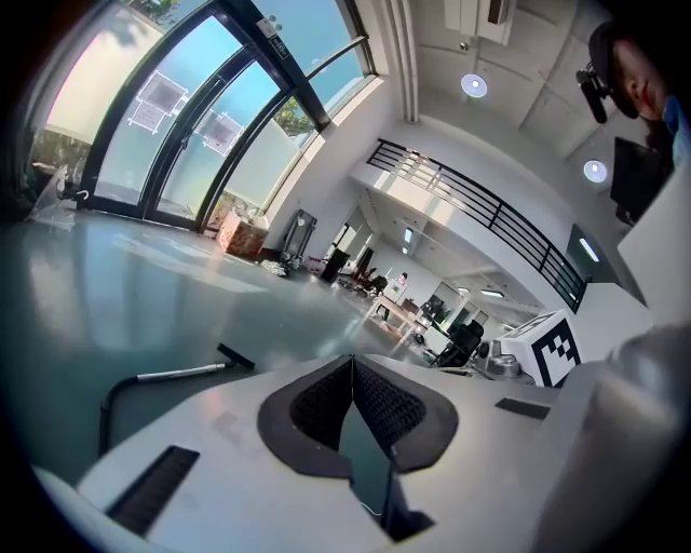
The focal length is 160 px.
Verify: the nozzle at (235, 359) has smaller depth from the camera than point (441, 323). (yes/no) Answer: Yes.
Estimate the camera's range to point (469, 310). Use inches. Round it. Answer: About 248 in.
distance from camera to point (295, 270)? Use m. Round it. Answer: About 3.26 m.
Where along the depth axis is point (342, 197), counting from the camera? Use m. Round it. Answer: About 3.85 m.
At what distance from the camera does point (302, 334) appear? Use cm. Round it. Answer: About 156 cm.
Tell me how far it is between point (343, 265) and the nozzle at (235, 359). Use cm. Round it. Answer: About 440 cm.
